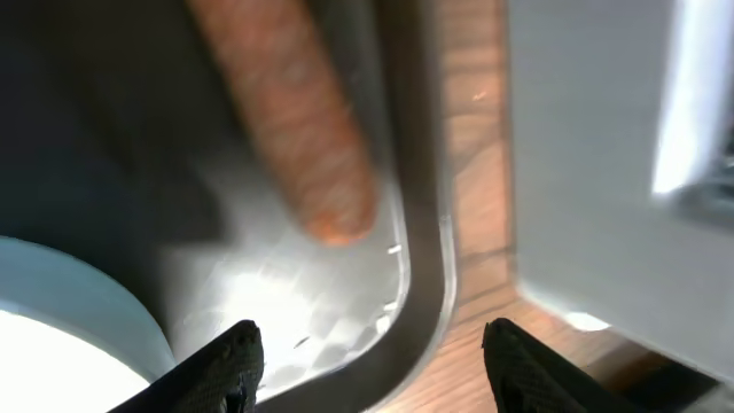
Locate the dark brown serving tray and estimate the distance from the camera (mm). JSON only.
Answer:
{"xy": [419, 275], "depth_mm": 145}

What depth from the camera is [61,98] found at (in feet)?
0.30

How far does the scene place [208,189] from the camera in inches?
4.32

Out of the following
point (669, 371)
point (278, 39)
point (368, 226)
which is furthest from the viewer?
point (669, 371)

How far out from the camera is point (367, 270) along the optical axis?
0.14 metres

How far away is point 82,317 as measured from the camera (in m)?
0.09

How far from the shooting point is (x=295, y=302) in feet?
0.43

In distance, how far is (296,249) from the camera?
0.413ft

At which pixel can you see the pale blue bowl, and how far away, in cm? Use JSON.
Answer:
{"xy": [69, 310], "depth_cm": 8.6}

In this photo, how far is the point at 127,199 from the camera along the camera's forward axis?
0.10 metres

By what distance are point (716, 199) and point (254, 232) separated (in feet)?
0.43

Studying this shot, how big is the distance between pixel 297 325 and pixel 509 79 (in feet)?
0.40

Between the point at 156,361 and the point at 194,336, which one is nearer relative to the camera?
the point at 156,361

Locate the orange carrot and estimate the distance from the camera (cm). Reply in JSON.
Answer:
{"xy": [301, 126], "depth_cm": 9.0}

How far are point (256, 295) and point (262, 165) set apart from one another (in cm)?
4.4

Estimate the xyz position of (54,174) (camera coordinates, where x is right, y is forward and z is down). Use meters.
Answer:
(-0.081, 0.094, -0.008)

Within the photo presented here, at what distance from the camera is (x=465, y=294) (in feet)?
0.55

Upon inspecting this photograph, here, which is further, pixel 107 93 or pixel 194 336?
pixel 194 336

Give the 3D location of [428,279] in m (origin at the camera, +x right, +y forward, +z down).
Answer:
(0.022, 0.143, 0.028)
